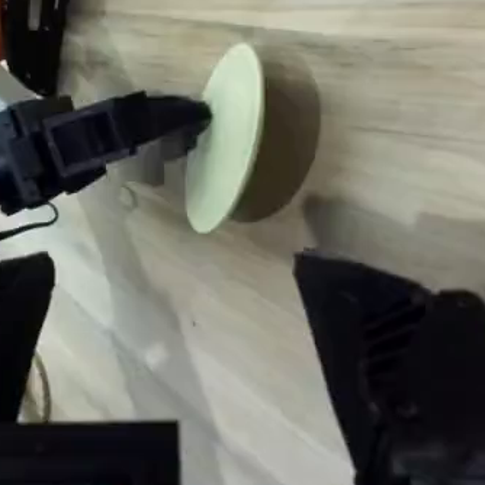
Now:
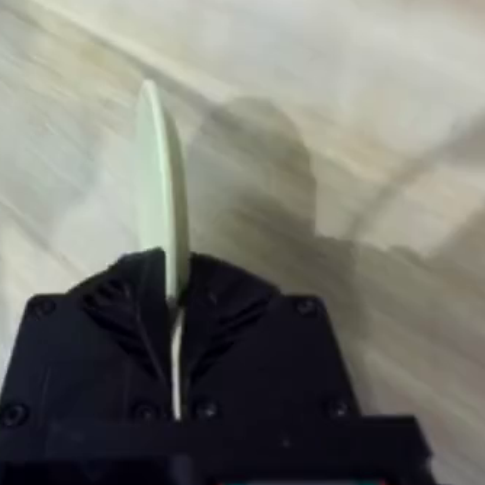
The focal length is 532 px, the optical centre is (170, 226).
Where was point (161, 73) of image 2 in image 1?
[257, 28]
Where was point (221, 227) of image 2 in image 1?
[344, 151]
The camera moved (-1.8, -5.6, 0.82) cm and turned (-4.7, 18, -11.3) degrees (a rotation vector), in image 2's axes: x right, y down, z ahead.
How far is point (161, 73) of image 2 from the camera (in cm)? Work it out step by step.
Same point in image 1: (257, 28)
Lens distortion: small
Without the rotation = (257, 28) rotated by (4.7, -18, 11.3) degrees = (132, -15)
Parallax in y = -15 - 73 = -88 px
Pixels from centre = -15 - 226 = -241 px
Depth = (focal length * move down - pixels from centre * move ahead) / parallax = (532 * (-5.6) - (-241) * 0.82) / (-88) = (-2979.2 - (-197.62)) / (-88) = -2781.58 / (-88) = 31.6 cm
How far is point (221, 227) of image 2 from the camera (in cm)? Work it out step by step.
Same point in image 1: (344, 151)
Lens distortion: small
Without the rotation = (344, 151) rotated by (4.7, -18, 11.3) degrees = (188, 129)
Parallax in y = 129 - 227 = -98 px
Pixels from centre = 129 - 226 = -97 px
Depth = (focal length * move down - pixels from centre * move ahead) / parallax = (532 * (-5.6) - (-97) * 0.82) / (-98) = (-2979.2 - (-79.54)) / (-98) = -2899.66 / (-98) = 29.6 cm
